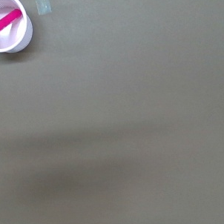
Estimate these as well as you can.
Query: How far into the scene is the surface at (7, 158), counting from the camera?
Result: about 547 mm
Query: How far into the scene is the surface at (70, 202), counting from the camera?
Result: about 581 mm
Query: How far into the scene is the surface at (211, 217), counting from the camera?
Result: about 635 mm
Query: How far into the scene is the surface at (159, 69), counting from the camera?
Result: about 565 mm
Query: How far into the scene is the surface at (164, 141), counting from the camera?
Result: about 590 mm
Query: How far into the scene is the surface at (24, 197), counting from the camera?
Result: about 565 mm
